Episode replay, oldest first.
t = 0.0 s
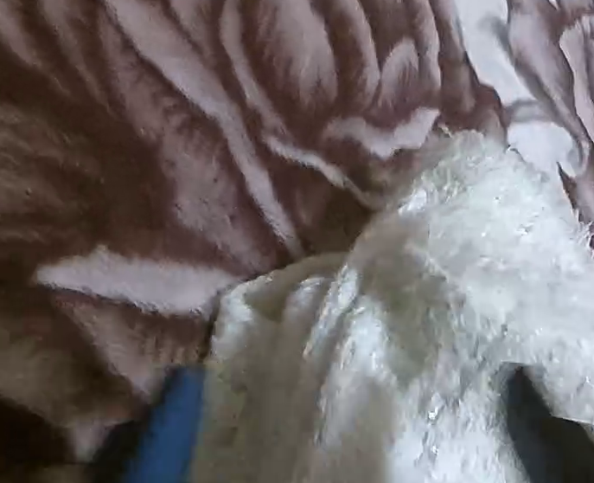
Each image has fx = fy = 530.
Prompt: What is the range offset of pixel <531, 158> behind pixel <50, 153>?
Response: around 0.22m

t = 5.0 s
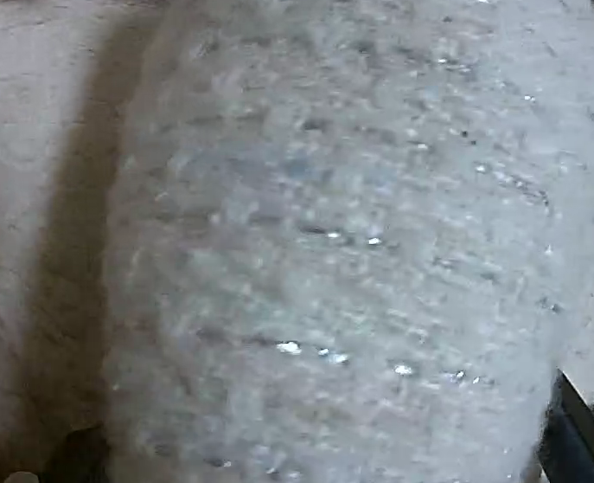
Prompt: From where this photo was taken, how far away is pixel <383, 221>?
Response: around 0.08m

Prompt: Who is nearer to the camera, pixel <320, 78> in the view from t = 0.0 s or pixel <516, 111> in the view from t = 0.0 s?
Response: pixel <320, 78> in the view from t = 0.0 s

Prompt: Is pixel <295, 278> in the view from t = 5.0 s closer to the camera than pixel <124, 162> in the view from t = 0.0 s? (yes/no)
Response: yes

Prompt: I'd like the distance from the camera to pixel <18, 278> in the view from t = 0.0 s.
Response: around 0.16m

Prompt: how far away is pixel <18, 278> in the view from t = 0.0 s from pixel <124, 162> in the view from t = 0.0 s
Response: around 0.06m

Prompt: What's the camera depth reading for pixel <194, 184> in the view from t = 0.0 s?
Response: around 0.20m

